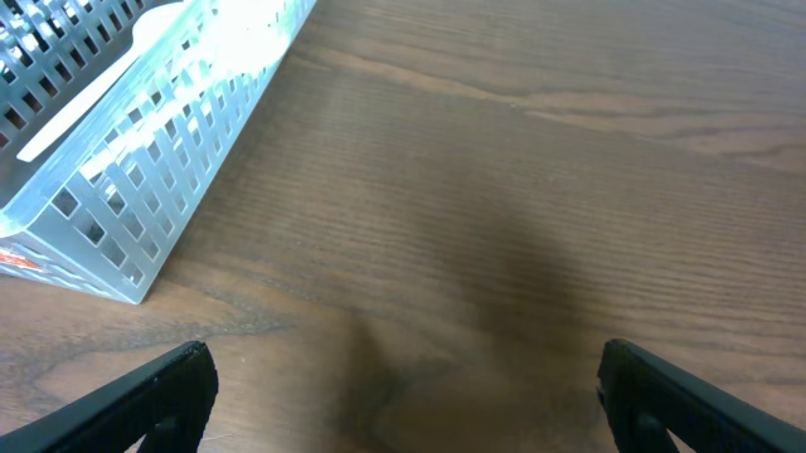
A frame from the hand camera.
**Question:** Compute the x-y correction (tool frame, no approach) needed to point the gripper at the perforated container at (98, 203).
**Answer:** left: 109 millimeters / up: 17 millimeters

**Question:** Suppose you drive the end effector forward by 30 millimeters. Would you still come up short of the perforated container at (98, 203)? Answer yes or no.
**Answer:** yes

